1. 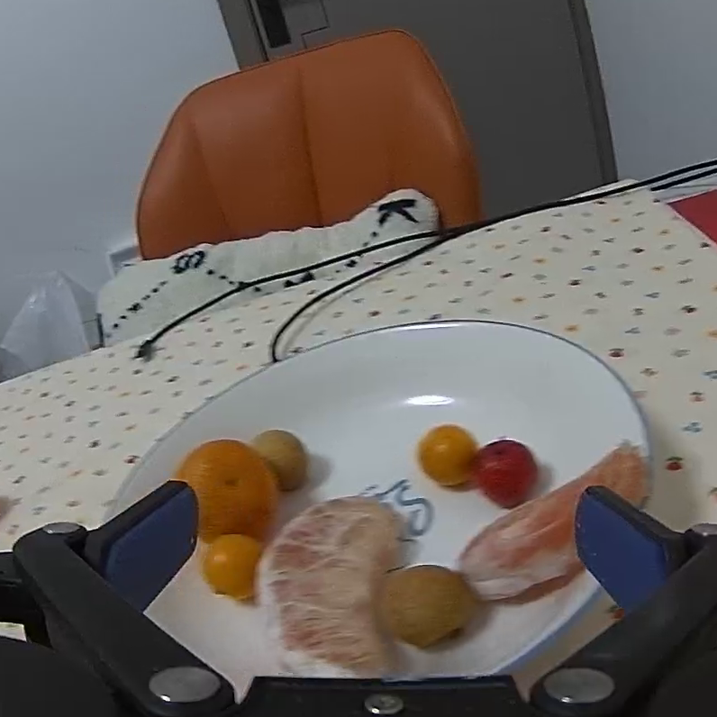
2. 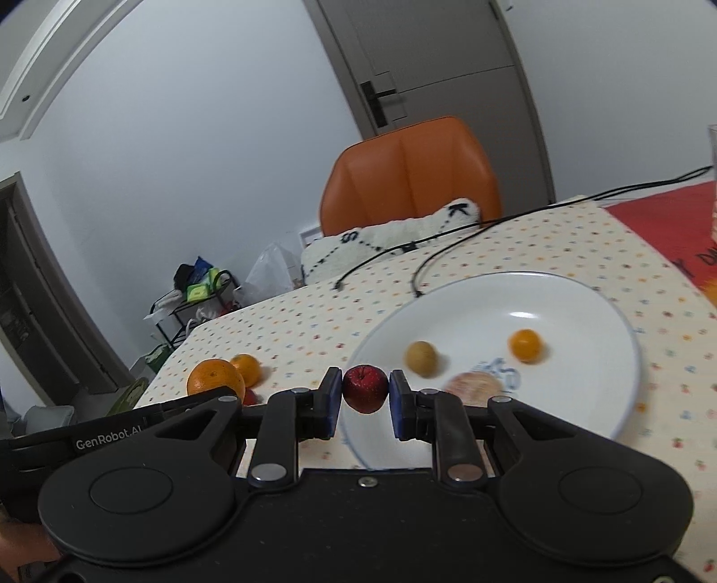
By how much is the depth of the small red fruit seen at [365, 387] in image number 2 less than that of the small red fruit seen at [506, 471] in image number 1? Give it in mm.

111 mm

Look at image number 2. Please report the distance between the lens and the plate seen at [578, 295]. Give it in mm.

217 mm

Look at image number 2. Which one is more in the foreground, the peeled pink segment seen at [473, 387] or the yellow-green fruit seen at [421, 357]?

the peeled pink segment

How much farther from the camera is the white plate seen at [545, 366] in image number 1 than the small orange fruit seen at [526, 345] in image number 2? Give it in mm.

49 mm

